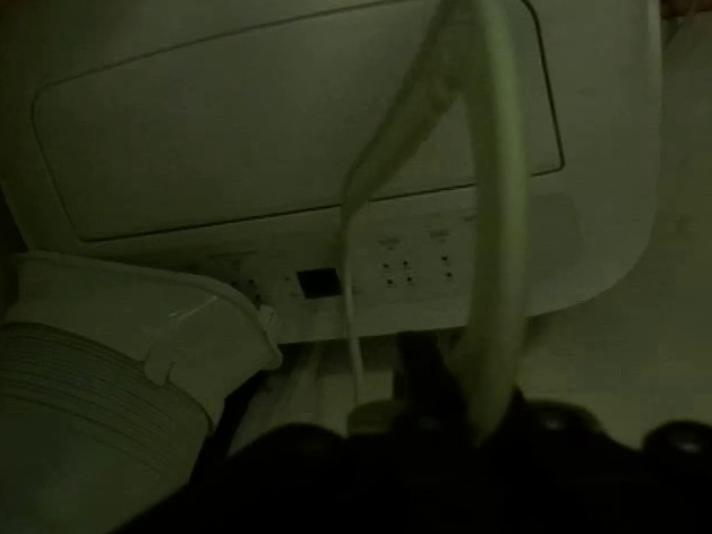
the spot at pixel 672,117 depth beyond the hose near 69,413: 35 centimetres
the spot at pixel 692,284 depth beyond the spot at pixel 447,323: 11 centimetres
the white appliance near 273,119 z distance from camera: 47 centimetres
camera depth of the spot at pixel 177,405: 50 centimetres
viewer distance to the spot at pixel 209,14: 46 centimetres
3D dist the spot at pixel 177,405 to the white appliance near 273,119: 18 centimetres
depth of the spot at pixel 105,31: 48 centimetres
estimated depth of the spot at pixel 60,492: 45 centimetres
